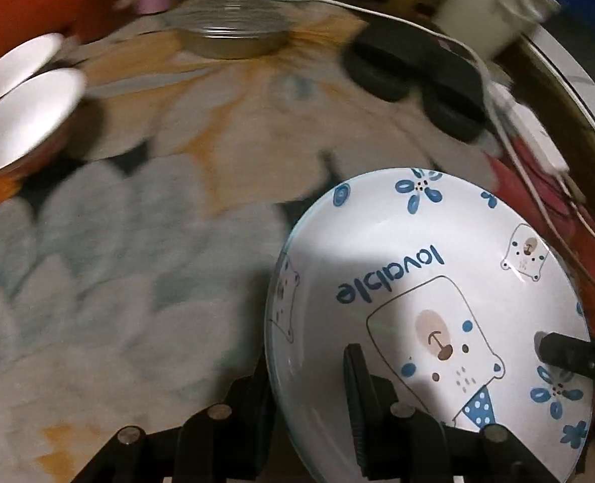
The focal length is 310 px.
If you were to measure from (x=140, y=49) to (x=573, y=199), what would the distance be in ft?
2.167

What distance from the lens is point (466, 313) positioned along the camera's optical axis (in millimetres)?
146

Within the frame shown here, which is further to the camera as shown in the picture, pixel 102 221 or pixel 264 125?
pixel 264 125

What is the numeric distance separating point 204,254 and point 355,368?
0.131 m

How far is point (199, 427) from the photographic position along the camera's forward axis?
66mm

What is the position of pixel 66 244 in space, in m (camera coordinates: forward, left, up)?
(0.172, 0.162, 0.003)

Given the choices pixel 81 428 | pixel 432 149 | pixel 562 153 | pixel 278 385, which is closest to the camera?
pixel 278 385

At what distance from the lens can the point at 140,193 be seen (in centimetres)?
20.0

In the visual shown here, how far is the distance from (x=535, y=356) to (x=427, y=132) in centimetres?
25.8

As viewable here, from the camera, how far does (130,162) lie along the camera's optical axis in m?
0.209

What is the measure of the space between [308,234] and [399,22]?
0.506 m

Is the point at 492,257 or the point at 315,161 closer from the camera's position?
the point at 492,257

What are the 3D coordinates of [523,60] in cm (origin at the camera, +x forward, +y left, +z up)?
(48.8, -51.8, 45.4)

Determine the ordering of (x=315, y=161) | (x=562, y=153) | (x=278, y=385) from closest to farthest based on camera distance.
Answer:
(x=278, y=385) < (x=315, y=161) < (x=562, y=153)

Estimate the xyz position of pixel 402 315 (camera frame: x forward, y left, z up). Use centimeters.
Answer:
(14.0, -5.1, -3.5)

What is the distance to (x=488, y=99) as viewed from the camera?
0.337 m

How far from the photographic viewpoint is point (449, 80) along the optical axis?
30.3cm

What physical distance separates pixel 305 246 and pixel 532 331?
14.7 cm

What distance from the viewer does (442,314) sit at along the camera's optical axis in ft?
0.470

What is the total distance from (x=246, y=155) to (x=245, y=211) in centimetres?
5.1

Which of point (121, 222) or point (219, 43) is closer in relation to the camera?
point (121, 222)

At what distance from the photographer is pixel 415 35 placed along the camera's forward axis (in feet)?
1.015

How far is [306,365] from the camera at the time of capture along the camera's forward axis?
0.365 ft
